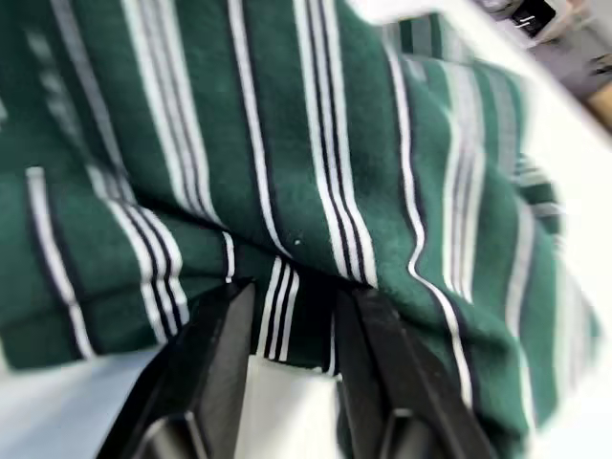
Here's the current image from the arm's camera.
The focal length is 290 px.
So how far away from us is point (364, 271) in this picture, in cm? 8.4 cm
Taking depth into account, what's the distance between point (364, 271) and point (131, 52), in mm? 82 mm
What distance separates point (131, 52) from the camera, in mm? 71 mm
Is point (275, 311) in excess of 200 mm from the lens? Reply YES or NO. NO
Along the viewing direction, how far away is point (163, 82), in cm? 7.5 cm
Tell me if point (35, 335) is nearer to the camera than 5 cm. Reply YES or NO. NO
